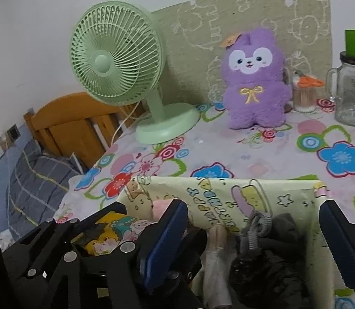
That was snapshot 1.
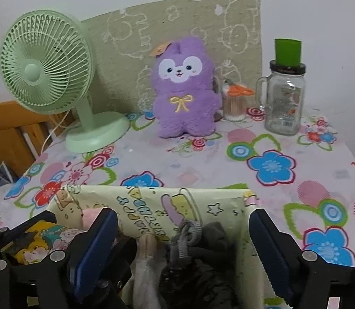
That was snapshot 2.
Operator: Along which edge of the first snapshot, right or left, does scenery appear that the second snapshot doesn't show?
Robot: left
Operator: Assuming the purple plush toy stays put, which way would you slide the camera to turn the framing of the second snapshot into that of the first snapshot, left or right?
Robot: left
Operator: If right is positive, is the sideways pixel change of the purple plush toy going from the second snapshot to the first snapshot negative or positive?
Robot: positive
